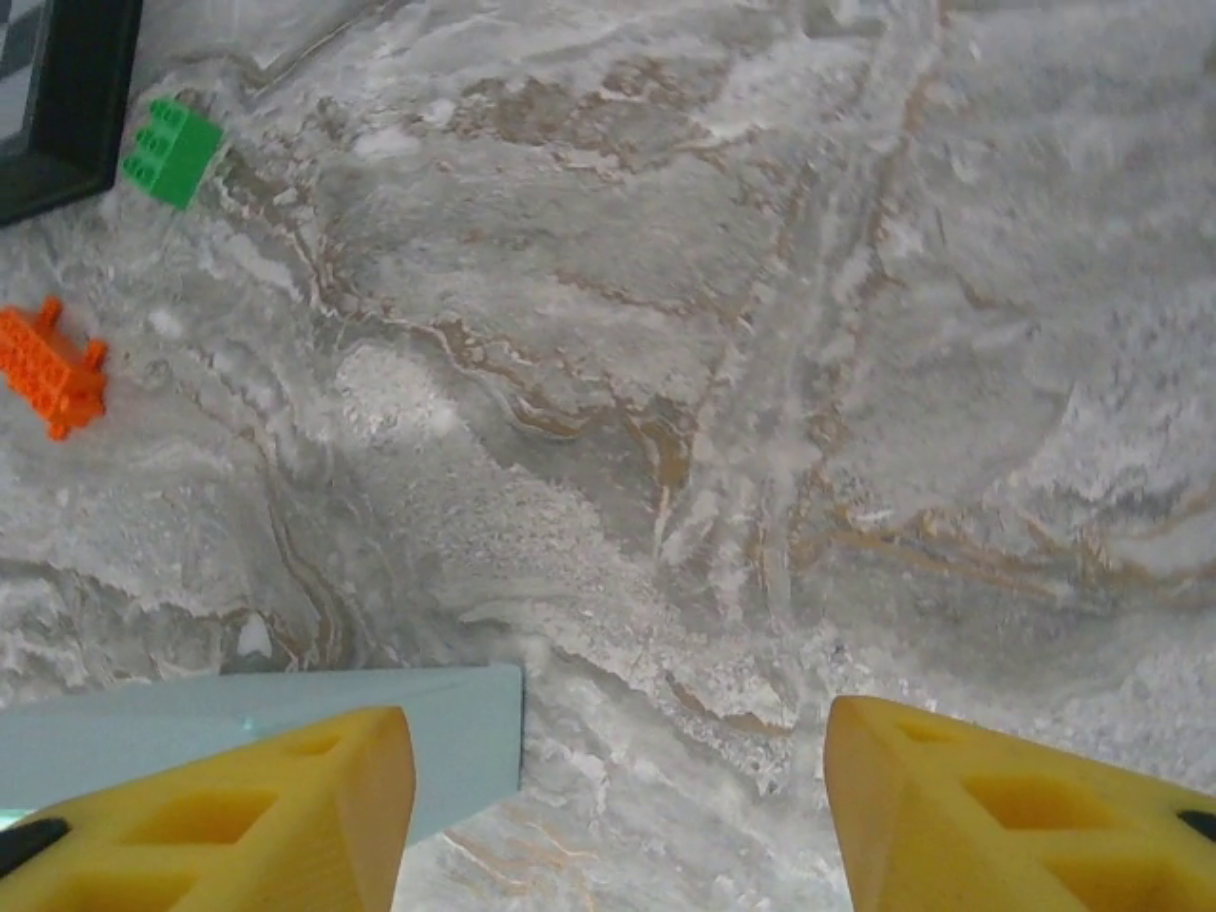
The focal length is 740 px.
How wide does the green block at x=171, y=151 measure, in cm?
Looks like 4 cm.
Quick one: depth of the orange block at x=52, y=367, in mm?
About 388 mm.
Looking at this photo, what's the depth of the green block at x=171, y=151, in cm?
37 cm.
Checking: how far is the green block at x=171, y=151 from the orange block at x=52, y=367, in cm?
approx 13 cm
